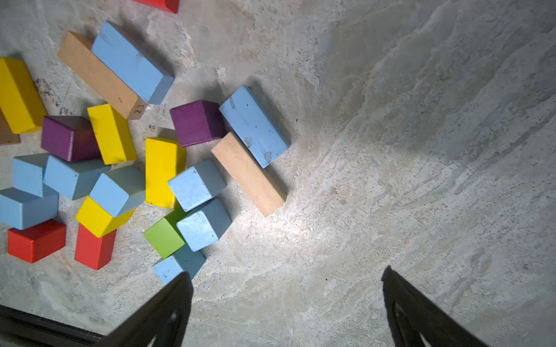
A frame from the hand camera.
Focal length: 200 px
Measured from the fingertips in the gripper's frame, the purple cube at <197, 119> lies 6.7 cm to the left, 5.4 cm up and 8.9 cm forward.
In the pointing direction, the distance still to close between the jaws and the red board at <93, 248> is 8.8 cm.
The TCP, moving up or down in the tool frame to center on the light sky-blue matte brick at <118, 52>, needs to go 9.8 cm up.
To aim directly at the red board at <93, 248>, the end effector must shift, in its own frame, down.
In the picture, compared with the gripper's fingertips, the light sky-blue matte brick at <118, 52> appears higher.
